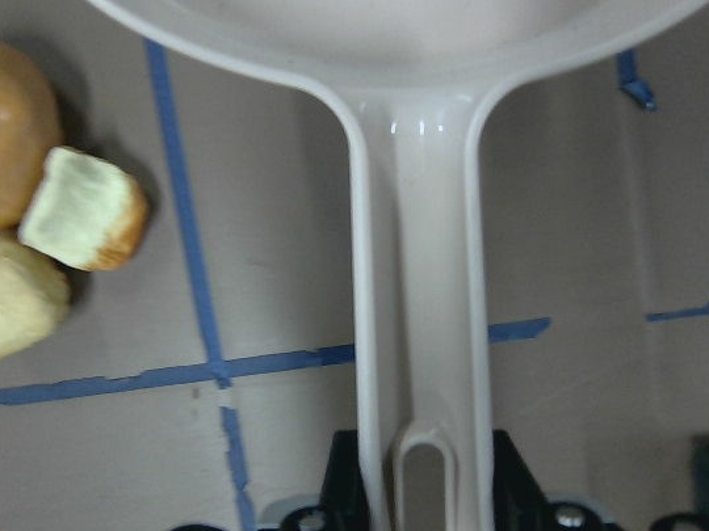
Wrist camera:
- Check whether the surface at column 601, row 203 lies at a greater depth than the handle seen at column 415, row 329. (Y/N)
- Y
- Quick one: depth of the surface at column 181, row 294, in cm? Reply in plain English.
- The z-distance from the camera to the surface at column 181, row 294 is 33.5cm.
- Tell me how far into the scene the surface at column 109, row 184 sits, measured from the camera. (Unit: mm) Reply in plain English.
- The distance between the lens and the surface at column 109, row 184 is 305mm.
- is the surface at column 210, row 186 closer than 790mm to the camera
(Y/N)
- Y
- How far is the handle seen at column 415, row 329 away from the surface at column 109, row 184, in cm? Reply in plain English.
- The direct distance between the handle seen at column 415, row 329 and the surface at column 109, row 184 works out to 21.2cm.
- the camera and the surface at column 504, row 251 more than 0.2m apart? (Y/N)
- Y
